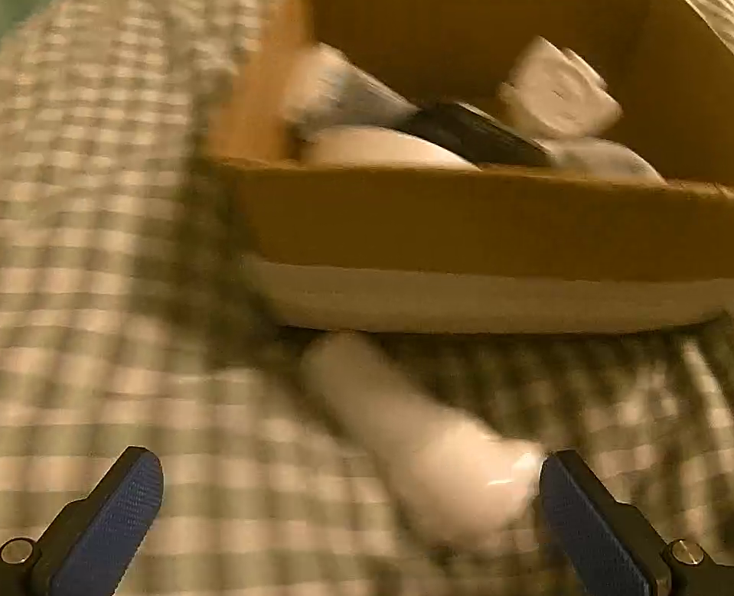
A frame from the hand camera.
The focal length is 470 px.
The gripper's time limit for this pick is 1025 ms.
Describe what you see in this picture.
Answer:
A slightly blurry view shows an open brown box holding several white and dark items on a checkered cloth, with a pale bottle-like object lying in front of it between two gripper fingers.
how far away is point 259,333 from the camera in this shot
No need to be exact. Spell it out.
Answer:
nineteen centimetres
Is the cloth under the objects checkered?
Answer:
Yes, the cloth has a checkered pattern.
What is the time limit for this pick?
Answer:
1025 ms
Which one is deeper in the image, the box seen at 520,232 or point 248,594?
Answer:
the box seen at 520,232
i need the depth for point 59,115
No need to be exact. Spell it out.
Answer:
twenty centimetres
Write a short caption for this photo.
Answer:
A gripper reaches toward a pale object lying beside an open box of items.
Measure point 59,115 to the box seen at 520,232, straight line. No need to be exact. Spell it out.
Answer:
twenty-three centimetres
